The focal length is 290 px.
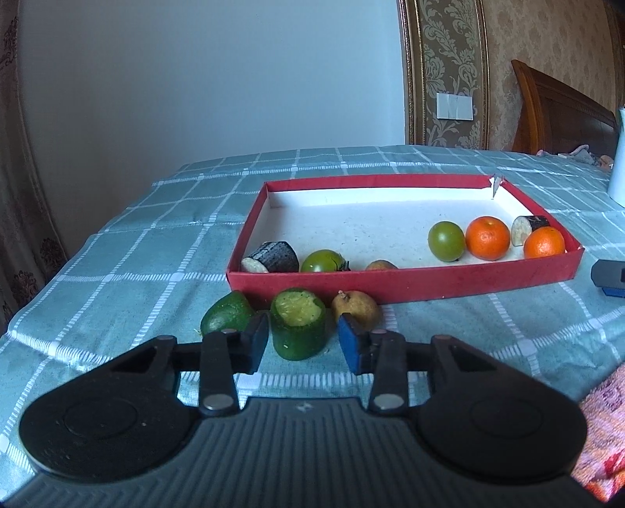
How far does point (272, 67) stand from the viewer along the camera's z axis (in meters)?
0.721

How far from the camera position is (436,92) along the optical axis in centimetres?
78.2

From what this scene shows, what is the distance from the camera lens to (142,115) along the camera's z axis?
2.286ft

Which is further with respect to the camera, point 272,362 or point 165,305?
point 165,305

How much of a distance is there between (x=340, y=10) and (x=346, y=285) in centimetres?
87.6

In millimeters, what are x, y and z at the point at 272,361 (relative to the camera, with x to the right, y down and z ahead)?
(-19, 69, 167)

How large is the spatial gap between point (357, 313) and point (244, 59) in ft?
2.634

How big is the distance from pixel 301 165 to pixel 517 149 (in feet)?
3.577

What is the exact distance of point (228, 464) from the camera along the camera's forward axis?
0.133 ft

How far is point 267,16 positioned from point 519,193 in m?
0.785

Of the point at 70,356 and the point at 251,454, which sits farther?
the point at 70,356

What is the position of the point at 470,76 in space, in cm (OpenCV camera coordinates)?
(59.3, -60.8, 77.7)

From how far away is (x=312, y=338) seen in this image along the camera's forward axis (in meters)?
0.161

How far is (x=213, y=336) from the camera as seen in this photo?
9.4cm

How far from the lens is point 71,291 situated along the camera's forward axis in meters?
0.240

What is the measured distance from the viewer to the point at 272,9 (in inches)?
24.73

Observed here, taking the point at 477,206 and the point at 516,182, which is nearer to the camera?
the point at 477,206

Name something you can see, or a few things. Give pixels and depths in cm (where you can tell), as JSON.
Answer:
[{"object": "tablecloth", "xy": [129, 281], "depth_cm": 24.8}, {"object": "cut green fruit", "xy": [299, 324], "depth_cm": 15.8}, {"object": "worktop", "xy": [129, 258], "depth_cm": 29.0}, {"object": "tomato", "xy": [322, 262], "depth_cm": 20.0}, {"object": "avocado", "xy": [226, 314], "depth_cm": 17.3}, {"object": "pear", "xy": [357, 308]}]
